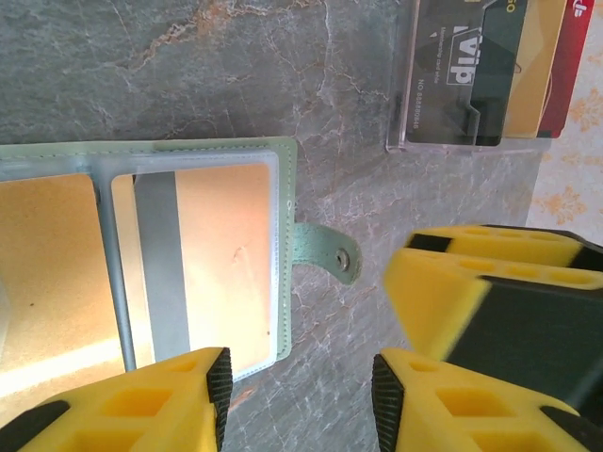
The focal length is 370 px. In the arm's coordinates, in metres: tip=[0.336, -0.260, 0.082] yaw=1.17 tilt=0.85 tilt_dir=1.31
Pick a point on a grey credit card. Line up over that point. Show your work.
Grey credit card: at (467, 40)
Going straight down, the gripper lands at: (177, 288)
Offset right in the image ≈ 0.174 m
Offset up in the image ≈ 0.090 m
Image right, in the arm's axes = (cos(yaw), sin(yaw)) = (cos(1.17), sin(1.17)) = (0.390, 0.921)
Image up, in the arm's axes = (-sin(yaw), cos(yaw)) = (-0.921, 0.390)
Move = offset right · image right + offset up · image up = 0.174 · (0.390, 0.921) + 0.090 · (-0.921, 0.390) = (-0.015, 0.195) m
Target = tip + move = (0.336, -0.260) + (-0.015, 0.195) = (0.321, -0.065) m
Distance to move = √((-0.015)² + 0.195²) = 0.196 m
Lined up before the move (within 0.02 m)? 0.196 ≥ 0.02, so no
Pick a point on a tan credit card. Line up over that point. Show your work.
Tan credit card: at (518, 117)
Going straight down, the gripper lands at: (177, 288)
Offset right in the image ≈ 0.214 m
Offset up in the image ≈ 0.047 m
Image right, in the arm's axes = (cos(yaw), sin(yaw)) = (cos(1.17), sin(1.17)) = (0.390, 0.921)
Image up, in the arm's axes = (-sin(yaw), cos(yaw)) = (-0.921, 0.390)
Move = offset right · image right + offset up · image up = 0.214 · (0.390, 0.921) + 0.047 · (-0.921, 0.390) = (0.040, 0.215) m
Target = tip + move = (0.336, -0.260) + (0.040, 0.215) = (0.376, -0.045) m
Distance to move = √(0.040² + 0.215²) = 0.219 m
Lined up before the move (within 0.02 m)? 0.219 ≥ 0.02, so no
